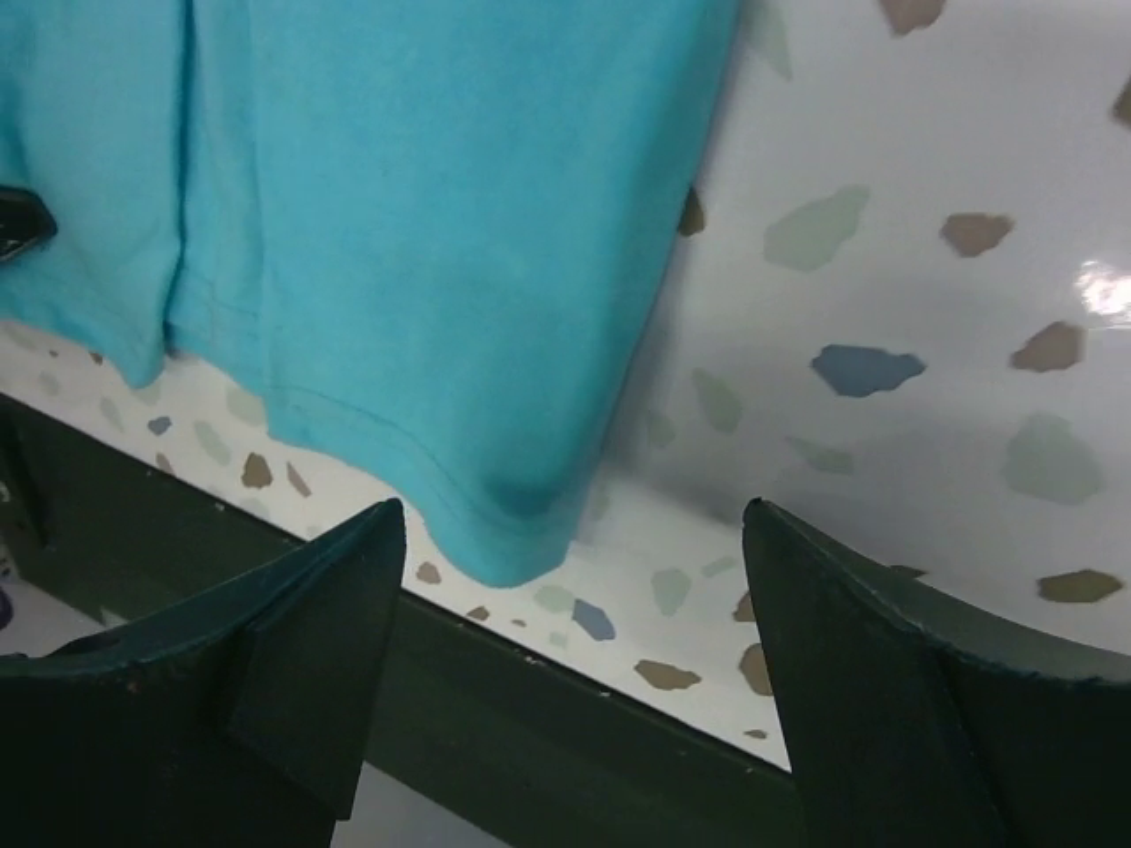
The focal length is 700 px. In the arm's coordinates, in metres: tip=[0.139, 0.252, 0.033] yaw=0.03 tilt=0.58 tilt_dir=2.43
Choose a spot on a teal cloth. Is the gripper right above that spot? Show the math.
Teal cloth: at (433, 195)
Spot straight below the gripper: (619, 464)
Error right in the picture ≈ -0.041 m
Error up in the picture ≈ 0.061 m
Picture right, in the arm's axes = (cos(yaw), sin(yaw)) = (cos(0.03), sin(0.03)) = (1.000, 0.030)
Picture up, in the arm's axes = (-sin(yaw), cos(yaw)) = (-0.030, 1.000)
Move = error right × picture right + error up × picture up = -0.041 × (1.000, 0.030) + 0.061 × (-0.030, 1.000) = (-0.043, 0.060) m
Goal = tip + move = (0.139, 0.252) + (-0.043, 0.060) = (0.096, 0.312) m
Distance to move = √((-0.043)² + 0.060²) = 0.074 m
Lined up (within 0.02 m)? 0.074 ≥ 0.02, so no
